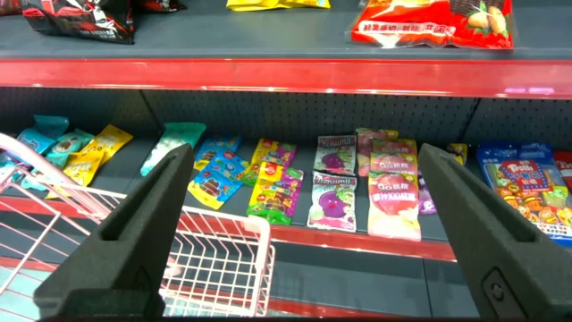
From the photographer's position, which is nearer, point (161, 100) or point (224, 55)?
point (224, 55)

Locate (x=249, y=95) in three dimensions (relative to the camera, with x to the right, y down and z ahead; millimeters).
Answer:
(-103, -195, 793)

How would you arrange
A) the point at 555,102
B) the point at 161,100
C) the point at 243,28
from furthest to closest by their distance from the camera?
the point at 161,100 > the point at 555,102 > the point at 243,28

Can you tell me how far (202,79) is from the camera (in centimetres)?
38.6

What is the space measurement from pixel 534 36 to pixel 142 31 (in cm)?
53.5

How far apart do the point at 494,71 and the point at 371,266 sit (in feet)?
2.62

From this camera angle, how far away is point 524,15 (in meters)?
0.38

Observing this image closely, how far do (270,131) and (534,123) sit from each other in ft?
2.22

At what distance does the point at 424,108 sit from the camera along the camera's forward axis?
73.2cm

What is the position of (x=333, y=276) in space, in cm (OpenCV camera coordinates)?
(15.6, 37.0, 97.5)

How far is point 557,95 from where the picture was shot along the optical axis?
320 millimetres

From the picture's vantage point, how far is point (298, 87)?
14.23 inches

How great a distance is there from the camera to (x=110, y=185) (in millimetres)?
845

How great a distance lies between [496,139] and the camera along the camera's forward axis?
754 millimetres

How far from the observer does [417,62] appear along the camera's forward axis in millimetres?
329

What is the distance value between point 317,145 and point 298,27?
1.413ft

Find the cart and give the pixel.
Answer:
[223,259]

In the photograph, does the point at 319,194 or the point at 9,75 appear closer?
the point at 9,75
